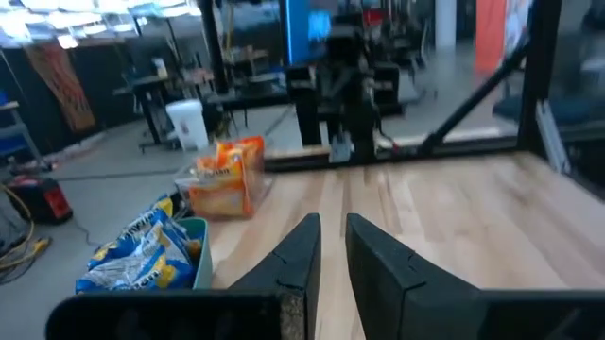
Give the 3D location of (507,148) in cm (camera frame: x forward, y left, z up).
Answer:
(68.6, -45.7, 5.5)

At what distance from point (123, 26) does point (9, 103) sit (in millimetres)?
1984

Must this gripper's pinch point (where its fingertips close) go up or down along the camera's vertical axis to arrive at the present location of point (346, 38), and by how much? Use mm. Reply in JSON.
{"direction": "up", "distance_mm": 228}

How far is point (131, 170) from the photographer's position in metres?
3.91

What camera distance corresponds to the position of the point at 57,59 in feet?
15.88

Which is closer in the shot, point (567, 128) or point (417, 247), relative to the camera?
point (417, 247)

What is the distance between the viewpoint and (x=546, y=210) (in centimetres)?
48.2

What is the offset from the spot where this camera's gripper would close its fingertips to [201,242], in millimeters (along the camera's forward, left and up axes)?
(338, 162, -83)

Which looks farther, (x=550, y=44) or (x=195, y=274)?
(x=550, y=44)

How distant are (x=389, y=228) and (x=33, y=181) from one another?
3423 mm

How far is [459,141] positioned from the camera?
0.76m

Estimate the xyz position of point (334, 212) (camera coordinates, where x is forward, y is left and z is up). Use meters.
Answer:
(0.578, -0.054, -0.075)

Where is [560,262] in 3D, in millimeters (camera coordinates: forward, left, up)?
(383, -323, -113)

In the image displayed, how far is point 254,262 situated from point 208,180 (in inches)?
7.30

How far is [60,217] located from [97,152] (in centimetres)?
257.6

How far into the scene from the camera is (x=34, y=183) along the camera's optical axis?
8.915 feet

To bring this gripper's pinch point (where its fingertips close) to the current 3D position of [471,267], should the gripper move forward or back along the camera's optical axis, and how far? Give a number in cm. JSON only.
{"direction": "forward", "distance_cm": 29.0}

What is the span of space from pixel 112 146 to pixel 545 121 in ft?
19.27

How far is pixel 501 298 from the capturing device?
0.114 ft

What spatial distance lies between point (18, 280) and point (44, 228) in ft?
2.80

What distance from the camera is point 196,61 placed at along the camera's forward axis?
5060mm

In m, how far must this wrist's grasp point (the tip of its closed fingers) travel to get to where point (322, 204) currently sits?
0.51

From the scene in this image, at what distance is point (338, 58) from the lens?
49.1 cm

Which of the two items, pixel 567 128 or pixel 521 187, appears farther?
pixel 567 128

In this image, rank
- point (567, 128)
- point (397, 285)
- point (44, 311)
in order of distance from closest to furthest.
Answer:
point (397, 285), point (567, 128), point (44, 311)

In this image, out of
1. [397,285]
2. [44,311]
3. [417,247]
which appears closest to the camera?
[397,285]

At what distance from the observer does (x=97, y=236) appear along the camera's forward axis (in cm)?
248.4
